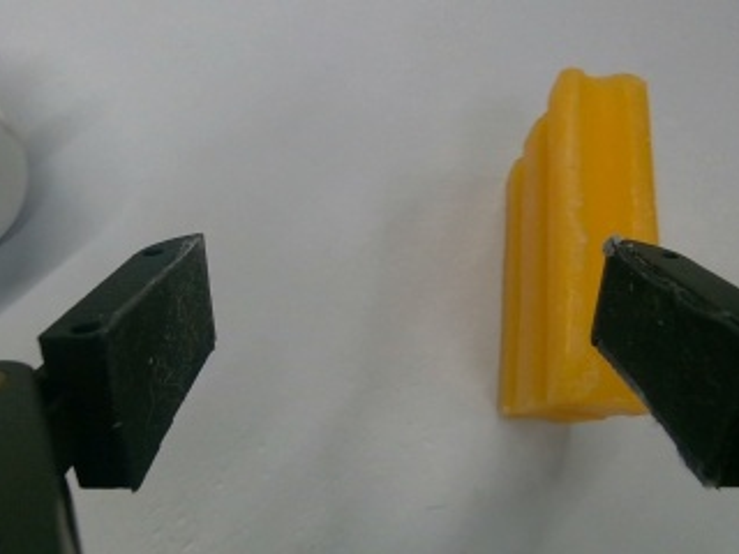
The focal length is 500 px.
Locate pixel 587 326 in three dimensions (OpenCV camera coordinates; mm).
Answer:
(60, 14, 137)

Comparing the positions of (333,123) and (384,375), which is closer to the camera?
(384,375)

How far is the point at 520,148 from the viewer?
0.765 ft

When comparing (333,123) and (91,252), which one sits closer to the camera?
(91,252)

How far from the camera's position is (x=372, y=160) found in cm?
23.2

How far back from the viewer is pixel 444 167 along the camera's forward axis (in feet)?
0.755

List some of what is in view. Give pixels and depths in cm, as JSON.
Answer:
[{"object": "orange ridged block", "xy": [576, 252], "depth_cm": 14.4}]

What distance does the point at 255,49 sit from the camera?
0.255 m

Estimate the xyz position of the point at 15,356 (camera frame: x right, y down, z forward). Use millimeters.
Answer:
(-145, 33, 204)

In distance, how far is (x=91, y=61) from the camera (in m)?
0.254

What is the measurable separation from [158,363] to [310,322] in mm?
125

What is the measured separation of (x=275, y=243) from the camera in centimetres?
21.9

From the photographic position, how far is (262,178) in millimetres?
230

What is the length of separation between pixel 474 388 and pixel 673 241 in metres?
0.111

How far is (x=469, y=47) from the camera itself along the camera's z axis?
253 mm

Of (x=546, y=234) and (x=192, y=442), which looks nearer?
(x=546, y=234)

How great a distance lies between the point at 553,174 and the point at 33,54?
263mm

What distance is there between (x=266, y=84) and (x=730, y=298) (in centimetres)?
22.4
